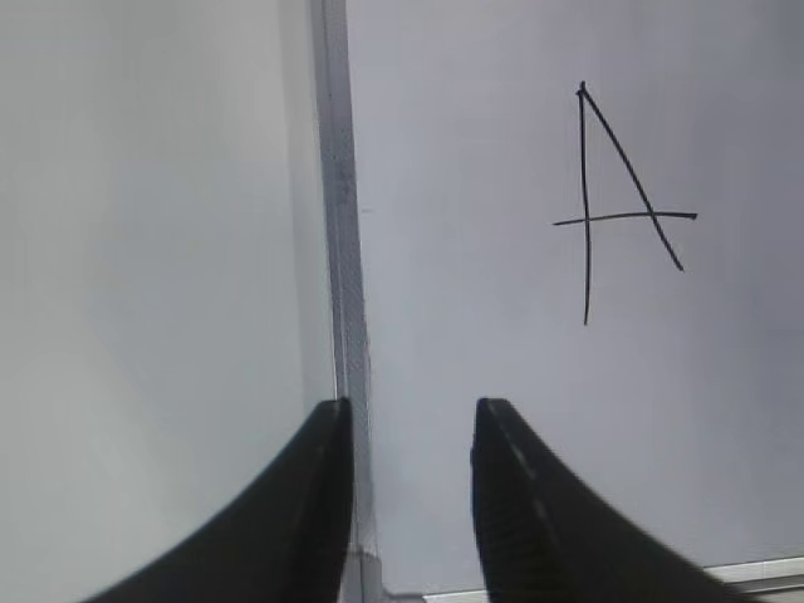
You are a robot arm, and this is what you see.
> Tell me the up/down offset of the grey strip at pixel (x=331, y=44) relative to the end effector's line of sight in the wrist image. No need to be exact.
Approximately 8 centimeters up.
> The grey strip at pixel (x=331, y=44): left or right of the hand?
It's left for the grey strip at pixel (x=331, y=44).
> Approach-axis distance from fingertips to the grey strip at pixel (x=331, y=44), please. No need to be exact.
Approximately 25 centimeters.
